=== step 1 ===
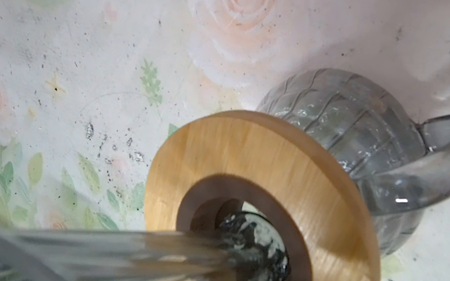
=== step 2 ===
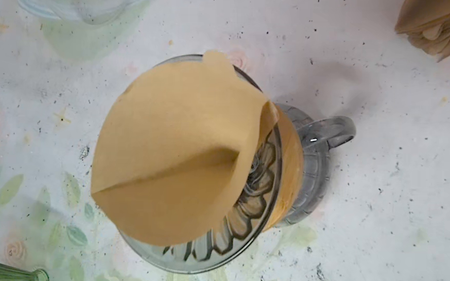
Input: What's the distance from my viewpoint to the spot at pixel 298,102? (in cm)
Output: 34.5 cm.
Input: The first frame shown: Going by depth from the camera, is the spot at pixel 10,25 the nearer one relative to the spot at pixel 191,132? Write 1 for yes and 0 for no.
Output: 0
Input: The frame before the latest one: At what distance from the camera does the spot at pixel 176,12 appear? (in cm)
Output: 26.2 cm.
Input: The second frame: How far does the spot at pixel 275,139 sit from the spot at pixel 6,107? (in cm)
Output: 49.2 cm.
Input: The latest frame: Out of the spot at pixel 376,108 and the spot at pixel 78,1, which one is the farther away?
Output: The spot at pixel 78,1.
